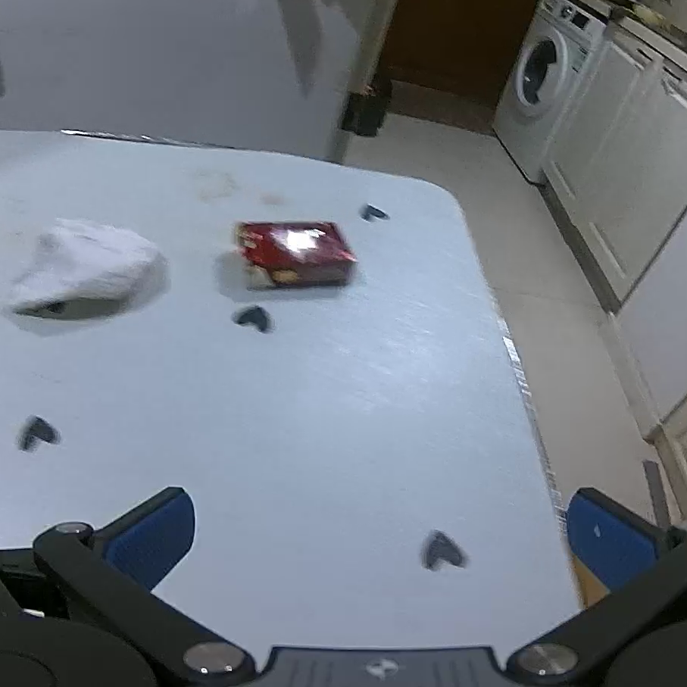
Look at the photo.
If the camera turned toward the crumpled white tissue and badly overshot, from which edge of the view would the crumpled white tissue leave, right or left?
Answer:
right
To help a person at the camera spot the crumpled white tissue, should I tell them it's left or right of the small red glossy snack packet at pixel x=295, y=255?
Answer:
left
